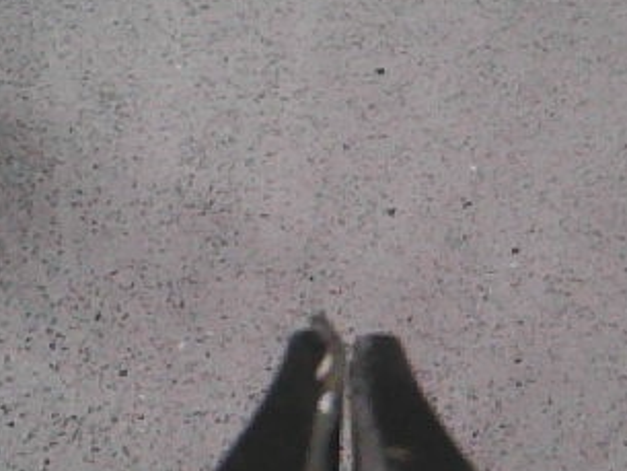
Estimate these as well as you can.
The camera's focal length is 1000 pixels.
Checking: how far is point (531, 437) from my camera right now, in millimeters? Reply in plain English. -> The z-distance from the camera to point (531, 437) is 407 millimeters.
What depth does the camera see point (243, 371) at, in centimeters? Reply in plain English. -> From the lens, point (243, 371) is about 40.5 centimeters away.
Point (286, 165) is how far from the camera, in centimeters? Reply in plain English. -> From the lens, point (286, 165) is about 47.0 centimeters away.
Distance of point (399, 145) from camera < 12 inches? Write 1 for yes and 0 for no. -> 0
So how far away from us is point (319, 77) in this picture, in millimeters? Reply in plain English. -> The range from the camera to point (319, 77) is 506 millimeters.
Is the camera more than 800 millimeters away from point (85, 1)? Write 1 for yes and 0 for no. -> 0
